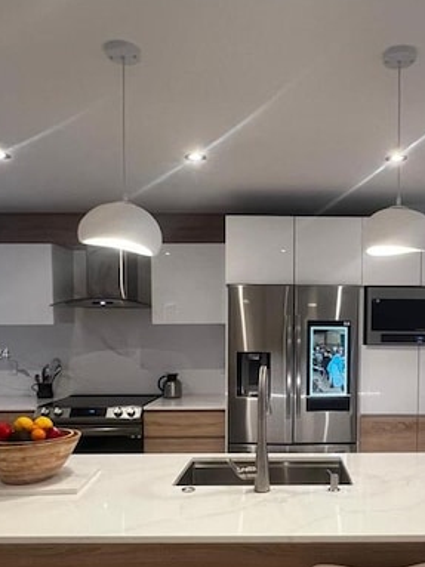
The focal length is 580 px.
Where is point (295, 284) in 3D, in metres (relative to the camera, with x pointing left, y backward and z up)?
(-0.58, -3.94, -0.03)

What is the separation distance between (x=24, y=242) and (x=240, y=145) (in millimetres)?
2363

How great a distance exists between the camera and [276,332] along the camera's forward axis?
3901 millimetres

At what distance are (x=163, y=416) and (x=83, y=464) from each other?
1.67m

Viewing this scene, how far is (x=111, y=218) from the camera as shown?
2179 millimetres

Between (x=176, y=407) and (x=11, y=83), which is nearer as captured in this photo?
(x=11, y=83)

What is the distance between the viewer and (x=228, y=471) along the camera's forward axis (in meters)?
2.28

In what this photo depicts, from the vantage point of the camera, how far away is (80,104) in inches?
106

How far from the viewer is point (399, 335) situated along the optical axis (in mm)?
3844

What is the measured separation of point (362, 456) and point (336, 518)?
0.91 meters

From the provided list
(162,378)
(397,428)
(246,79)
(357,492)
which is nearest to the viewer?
(357,492)

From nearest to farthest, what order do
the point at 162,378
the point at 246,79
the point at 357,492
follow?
the point at 357,492, the point at 246,79, the point at 162,378

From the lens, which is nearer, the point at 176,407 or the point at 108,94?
the point at 108,94

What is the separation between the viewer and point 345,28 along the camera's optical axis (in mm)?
1976

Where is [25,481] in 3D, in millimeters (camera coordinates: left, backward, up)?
(647, -2073, -709)

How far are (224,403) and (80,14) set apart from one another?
2.90 metres

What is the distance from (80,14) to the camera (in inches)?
78.1

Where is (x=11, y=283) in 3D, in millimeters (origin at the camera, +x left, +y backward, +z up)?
(1477, -4627, -35)

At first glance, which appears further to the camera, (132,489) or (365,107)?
(365,107)

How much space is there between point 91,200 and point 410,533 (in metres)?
3.55

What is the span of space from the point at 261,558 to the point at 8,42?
193 cm

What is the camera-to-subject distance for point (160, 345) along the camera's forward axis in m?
4.84

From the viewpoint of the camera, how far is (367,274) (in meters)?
3.91
